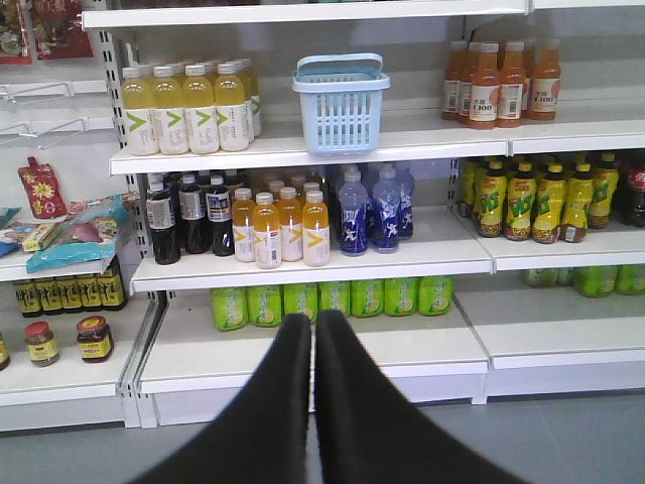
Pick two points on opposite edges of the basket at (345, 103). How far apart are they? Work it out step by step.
Real size ≈ 16.6 cm
Endpoints: (300, 106), (381, 102)
Size in the image = √((381 − 300)² + (106 − 102)²) = 81 px
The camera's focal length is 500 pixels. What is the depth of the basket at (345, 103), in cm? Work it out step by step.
Distance = focal length × real size / size in the image = 500 × 16.6 / 81 = 102.5 cm
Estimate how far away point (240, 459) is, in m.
0.062
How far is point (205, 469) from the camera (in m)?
0.060
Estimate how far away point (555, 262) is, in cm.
124.6
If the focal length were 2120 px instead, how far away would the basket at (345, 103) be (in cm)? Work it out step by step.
Distance = focal length × real size / size in the image = 2120 × 16.6 / 81 = 434.5 cm
